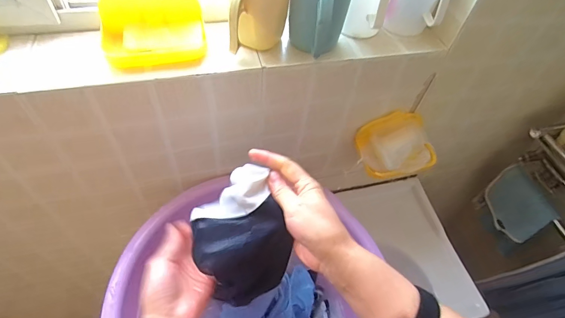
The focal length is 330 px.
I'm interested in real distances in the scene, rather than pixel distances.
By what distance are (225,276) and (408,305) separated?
0.187m

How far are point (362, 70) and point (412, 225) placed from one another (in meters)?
0.442

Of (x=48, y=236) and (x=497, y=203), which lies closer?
(x=48, y=236)

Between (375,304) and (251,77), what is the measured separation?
0.313 metres

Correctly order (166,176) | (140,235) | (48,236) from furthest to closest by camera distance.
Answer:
(48,236), (166,176), (140,235)

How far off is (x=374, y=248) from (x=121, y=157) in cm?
43.7

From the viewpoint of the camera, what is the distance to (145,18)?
0.437 metres

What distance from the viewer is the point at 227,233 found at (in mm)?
375

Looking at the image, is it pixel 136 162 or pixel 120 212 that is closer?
pixel 136 162

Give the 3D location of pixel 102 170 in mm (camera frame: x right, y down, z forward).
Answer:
(-284, 17, 515)

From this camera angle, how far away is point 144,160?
1.740 feet

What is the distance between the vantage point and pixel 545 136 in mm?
685

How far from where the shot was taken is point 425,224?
0.784 m

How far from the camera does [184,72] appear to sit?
43.1cm

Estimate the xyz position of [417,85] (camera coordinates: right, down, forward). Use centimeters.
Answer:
(22.8, -12.6, 55.6)

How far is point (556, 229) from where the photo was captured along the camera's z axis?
0.719 m

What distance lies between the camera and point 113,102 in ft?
1.402

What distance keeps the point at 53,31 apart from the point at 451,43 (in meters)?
0.586

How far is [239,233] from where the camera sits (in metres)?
0.373

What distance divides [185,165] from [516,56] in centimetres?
60.2

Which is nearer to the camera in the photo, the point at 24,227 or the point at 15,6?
the point at 15,6

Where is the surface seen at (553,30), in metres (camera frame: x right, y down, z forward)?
(0.434, -0.207, 0.526)

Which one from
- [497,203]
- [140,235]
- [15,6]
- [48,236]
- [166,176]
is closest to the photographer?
[15,6]
